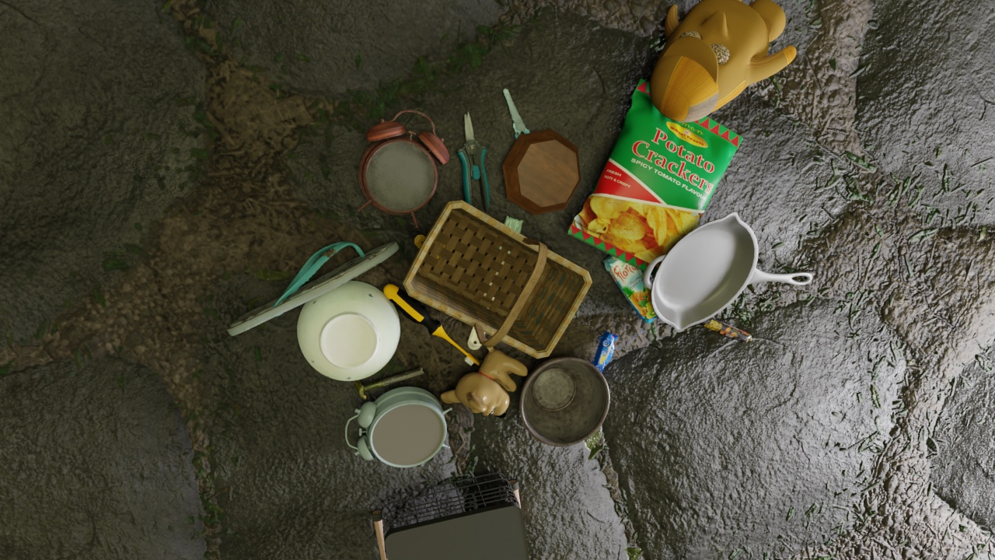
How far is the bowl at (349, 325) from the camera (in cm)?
105.0
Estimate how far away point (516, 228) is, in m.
1.104
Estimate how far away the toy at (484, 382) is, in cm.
109.5
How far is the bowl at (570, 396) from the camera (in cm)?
113.4
